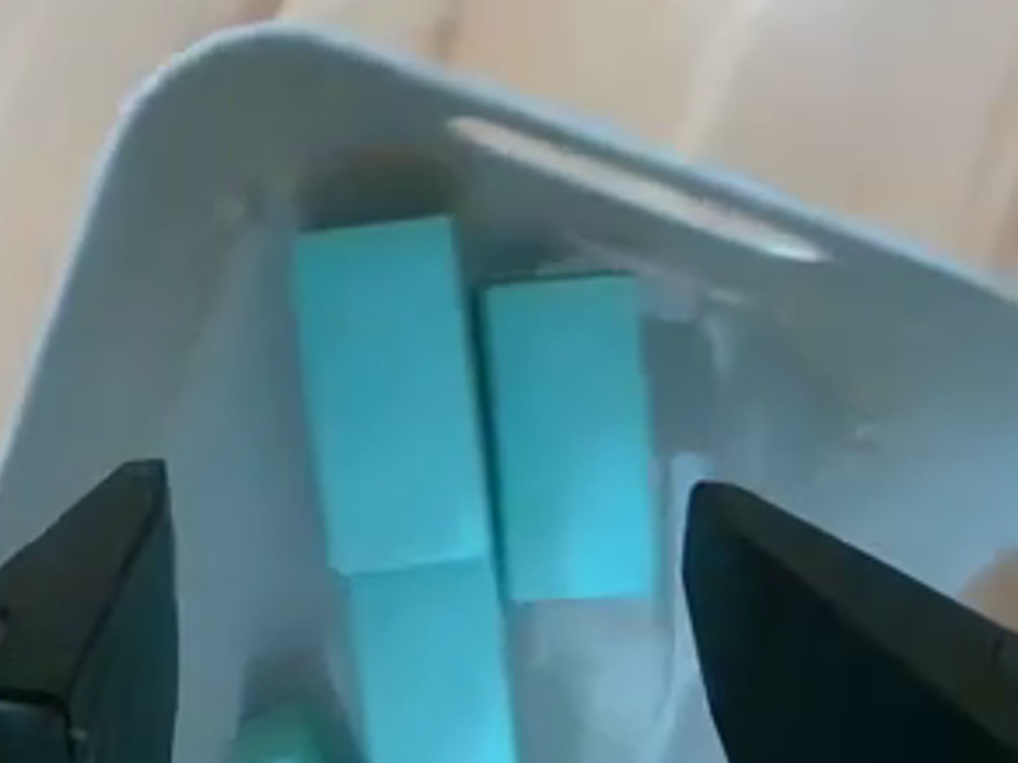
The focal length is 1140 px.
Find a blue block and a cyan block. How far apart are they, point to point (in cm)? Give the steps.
Blue block: at (390, 400), depth ≈ 19.8 cm
Cyan block: at (421, 610), depth ≈ 21.5 cm
Gap across the image ≈ 4.1 cm
Depth gap = 21.5 − 19.8 = 1.7 cm
Total distance = √(gap across the image² + depth gap²) = √(4.1² + 1.7²) = 4.4 cm
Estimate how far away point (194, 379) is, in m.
0.224
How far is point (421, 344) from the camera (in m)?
0.196
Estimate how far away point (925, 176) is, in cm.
22.5
